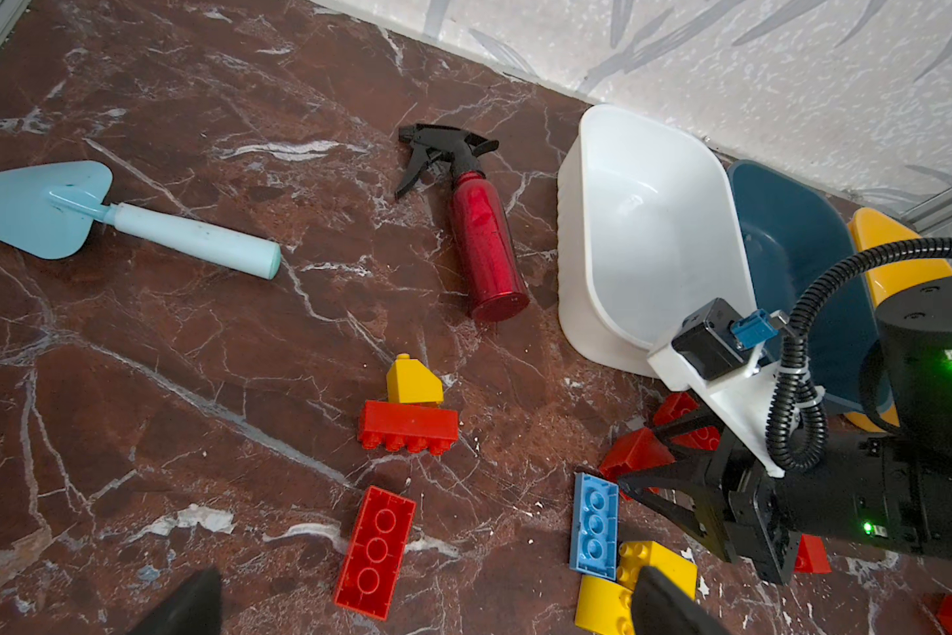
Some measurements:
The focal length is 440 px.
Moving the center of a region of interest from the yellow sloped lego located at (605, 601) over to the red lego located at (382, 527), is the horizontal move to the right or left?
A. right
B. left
B
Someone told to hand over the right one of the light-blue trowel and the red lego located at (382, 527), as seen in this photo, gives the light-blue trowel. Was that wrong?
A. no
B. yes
B
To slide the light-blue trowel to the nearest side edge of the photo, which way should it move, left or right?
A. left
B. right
A
